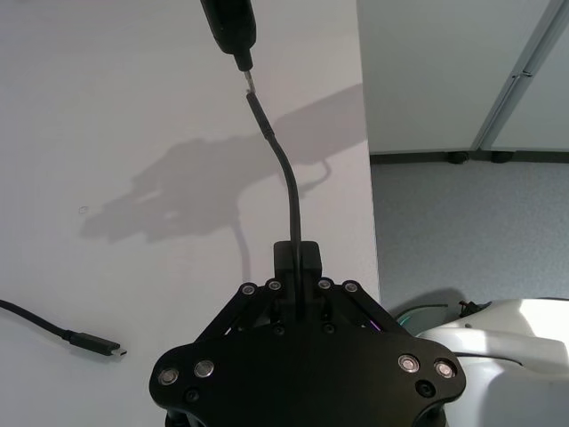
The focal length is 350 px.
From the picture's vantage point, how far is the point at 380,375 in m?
0.102

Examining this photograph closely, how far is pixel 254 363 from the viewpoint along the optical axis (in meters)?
0.107

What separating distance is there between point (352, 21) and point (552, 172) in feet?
5.644

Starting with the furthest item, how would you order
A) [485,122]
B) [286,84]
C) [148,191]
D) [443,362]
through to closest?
[485,122] > [286,84] > [148,191] > [443,362]

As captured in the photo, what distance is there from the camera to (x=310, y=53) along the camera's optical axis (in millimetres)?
362

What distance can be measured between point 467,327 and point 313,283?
859 mm

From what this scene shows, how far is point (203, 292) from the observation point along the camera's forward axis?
8.94 inches

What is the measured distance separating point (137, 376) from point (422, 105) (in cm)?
137.2

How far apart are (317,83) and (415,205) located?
51.13 inches

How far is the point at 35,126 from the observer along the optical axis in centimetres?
31.8

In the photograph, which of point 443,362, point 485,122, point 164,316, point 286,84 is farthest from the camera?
point 485,122

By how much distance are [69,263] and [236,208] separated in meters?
0.121

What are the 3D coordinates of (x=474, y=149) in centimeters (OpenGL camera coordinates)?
(86.5, 29.4, -157.9)

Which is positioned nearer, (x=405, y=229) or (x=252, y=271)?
(x=252, y=271)

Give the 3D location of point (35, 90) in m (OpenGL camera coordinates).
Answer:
(-0.250, 0.125, -0.348)

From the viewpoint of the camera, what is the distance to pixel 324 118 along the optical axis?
31.2cm

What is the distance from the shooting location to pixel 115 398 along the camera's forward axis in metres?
0.194

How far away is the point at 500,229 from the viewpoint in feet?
4.806

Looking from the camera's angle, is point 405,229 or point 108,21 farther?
point 405,229

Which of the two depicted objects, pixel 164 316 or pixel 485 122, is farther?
pixel 485 122

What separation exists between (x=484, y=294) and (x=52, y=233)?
1429 mm

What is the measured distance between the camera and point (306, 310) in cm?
14.4

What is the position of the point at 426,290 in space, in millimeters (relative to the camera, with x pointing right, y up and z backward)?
(531, -283, -1301)
